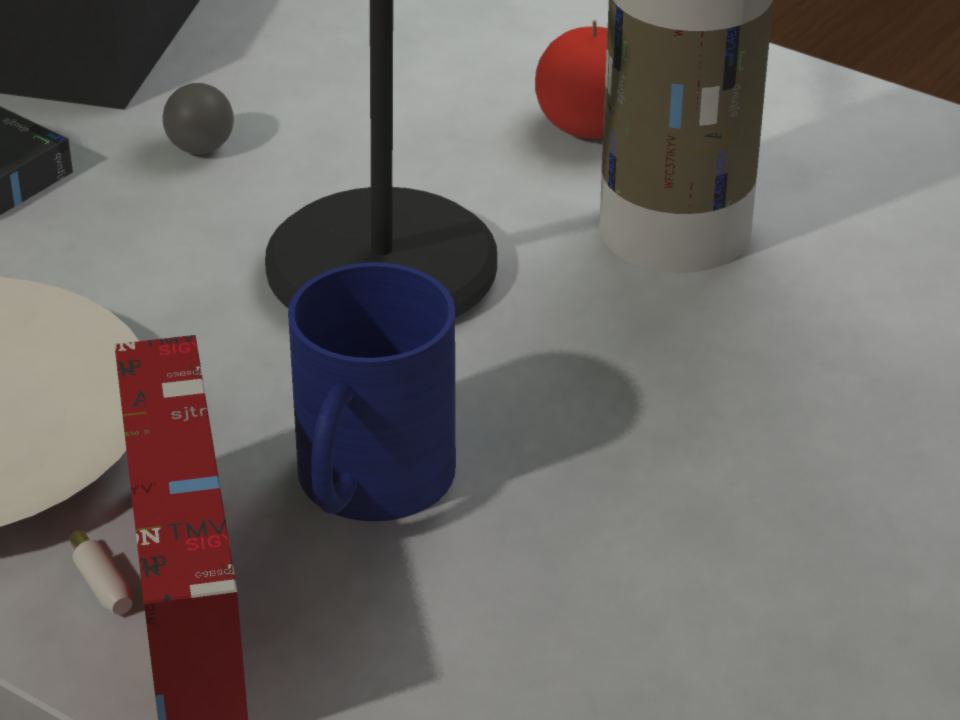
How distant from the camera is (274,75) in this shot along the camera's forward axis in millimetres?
1447

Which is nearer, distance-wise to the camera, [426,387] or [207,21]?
[426,387]

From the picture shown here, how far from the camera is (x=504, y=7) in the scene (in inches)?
59.75

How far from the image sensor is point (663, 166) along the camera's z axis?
1.235m

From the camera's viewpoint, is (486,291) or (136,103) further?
(136,103)

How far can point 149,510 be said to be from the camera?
97.8 cm

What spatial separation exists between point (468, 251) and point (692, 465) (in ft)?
0.652

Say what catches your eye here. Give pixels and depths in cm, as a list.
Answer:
- box (181, 533): 96.7 cm
- mug (374, 403): 106.5 cm

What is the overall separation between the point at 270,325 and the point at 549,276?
16.0 cm

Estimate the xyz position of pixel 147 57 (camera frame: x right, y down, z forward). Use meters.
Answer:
(-0.211, -0.192, 1.438)

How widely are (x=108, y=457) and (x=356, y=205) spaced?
254 mm

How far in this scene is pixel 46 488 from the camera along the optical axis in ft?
3.638

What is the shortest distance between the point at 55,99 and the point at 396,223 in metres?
0.272

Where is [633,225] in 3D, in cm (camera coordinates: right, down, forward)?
(8.6, -7.5, 126.8)

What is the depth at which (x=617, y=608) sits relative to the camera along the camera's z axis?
106.3 cm

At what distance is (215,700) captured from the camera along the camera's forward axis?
0.976 metres

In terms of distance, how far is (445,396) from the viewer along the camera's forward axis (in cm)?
108.9

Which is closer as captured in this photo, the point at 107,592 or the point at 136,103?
the point at 107,592
